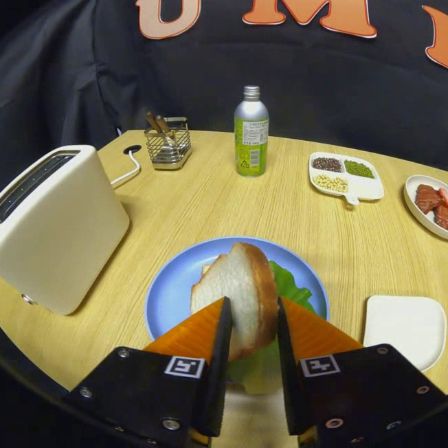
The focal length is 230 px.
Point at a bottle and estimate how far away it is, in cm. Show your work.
Location: (251, 132)
Opposite edges: (233, 131), (268, 131)
Size in the image = 268 - 233 = 35 px
Physical size ≈ 6.2 cm
Distance = focal length · physical size / size in the image = 230 · 6.2 / 35 = 40.7 cm
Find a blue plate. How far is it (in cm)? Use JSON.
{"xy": [169, 297], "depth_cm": 23.0}
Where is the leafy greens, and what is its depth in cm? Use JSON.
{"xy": [293, 286], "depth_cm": 24.4}
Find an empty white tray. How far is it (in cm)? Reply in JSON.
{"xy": [405, 328], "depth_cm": 20.1}
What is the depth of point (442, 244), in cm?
30.6
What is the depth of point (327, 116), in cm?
58.5
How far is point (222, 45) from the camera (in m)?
0.493
